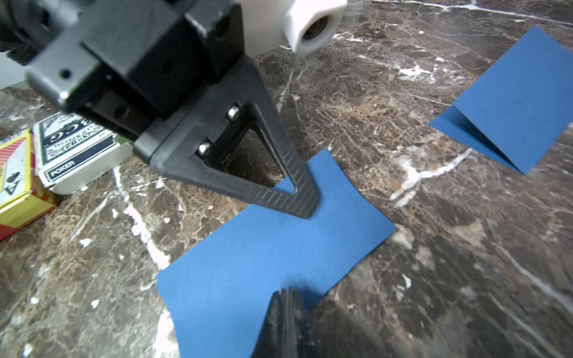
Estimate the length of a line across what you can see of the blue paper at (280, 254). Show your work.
True span ≈ 12.1 cm
Opposite edges: (176, 336), (359, 193)
Apparent span = √((359 - 176)² + (336 - 193)²) = 232 px
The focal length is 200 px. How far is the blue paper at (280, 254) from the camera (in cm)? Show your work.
Distance from the camera = focal length · true span / apparent span = 200 · 12.1 / 232 = 10.4 cm
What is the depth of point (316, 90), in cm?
19.9
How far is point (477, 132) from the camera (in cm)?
14.3
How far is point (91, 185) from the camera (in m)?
0.168
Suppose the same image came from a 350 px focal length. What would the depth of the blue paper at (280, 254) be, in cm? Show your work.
Distance from the camera = focal length · true span / apparent span = 350 · 12.1 / 232 = 18.3 cm
